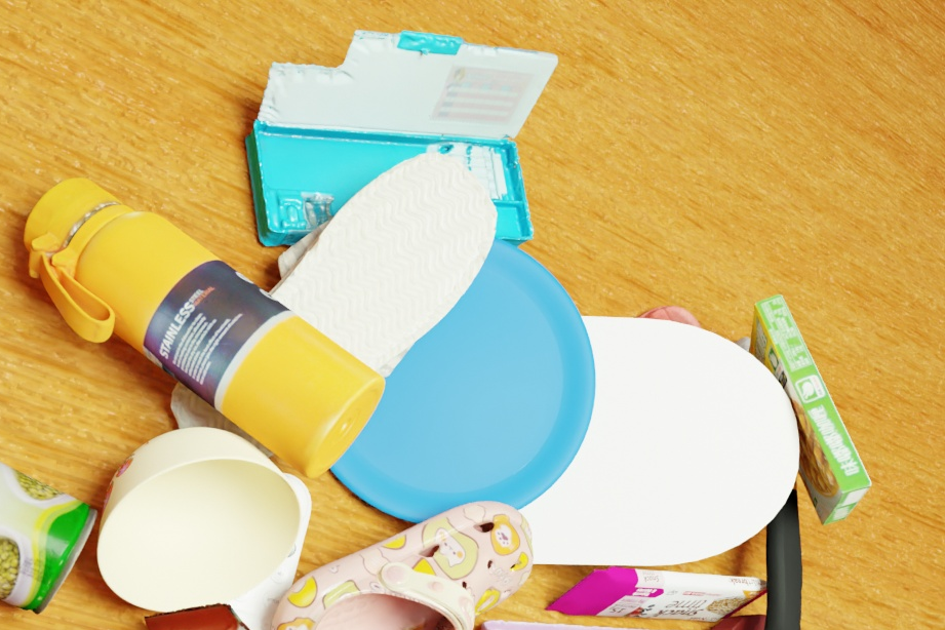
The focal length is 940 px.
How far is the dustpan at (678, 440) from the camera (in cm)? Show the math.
Edges: (521, 509), (782, 507)
Real size across the view: about 20.9 cm
Size in the image = sqrt((782 - 521)^2 + (509 - 507)^2) = 261 px
Distance = focal length * real size / size in the image = 940 * 20.9 / 261 = 75.3 cm
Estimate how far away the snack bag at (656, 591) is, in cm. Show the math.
Edges: (548, 608), (765, 584)
Real size across the view: about 17.6 cm
Size in the image = sqrt((765 - 548)^2 + (608 - 584)^2) = 218 px
Distance = focal length * real size / size in the image = 940 * 17.6 / 218 = 75.9 cm
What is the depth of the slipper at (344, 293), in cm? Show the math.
Edges: (449, 153), (182, 428)
Real size across the view: about 26.7 cm
Size in the image = sqrt((449 - 182)^2 + (428 - 153)^2) = 383 px
Distance = focal length * real size / size in the image = 940 * 26.7 / 383 = 65.5 cm
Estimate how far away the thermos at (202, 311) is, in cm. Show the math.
Edges: (27, 218), (363, 427)
Real size across the view: about 23.9 cm
Size in the image = sqrt((363 - 27)^2 + (427 - 218)^2) = 396 px
Distance = focal length * real size / size in the image = 940 * 23.9 / 396 = 56.7 cm
